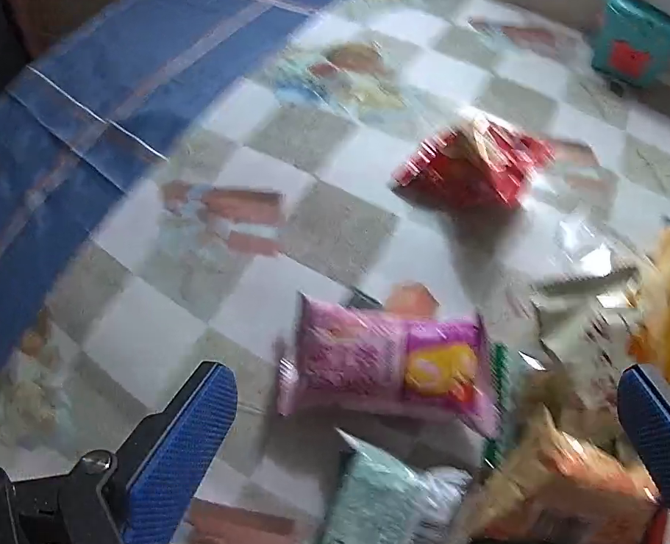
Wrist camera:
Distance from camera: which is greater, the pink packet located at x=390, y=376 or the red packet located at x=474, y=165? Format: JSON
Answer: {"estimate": "red packet"}
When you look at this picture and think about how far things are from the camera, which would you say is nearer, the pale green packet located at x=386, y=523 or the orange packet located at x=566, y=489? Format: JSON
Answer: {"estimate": "orange packet"}
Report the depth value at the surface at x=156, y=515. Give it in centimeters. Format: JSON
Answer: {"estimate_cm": 7.6}
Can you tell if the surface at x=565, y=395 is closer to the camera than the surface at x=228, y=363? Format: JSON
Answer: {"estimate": true}
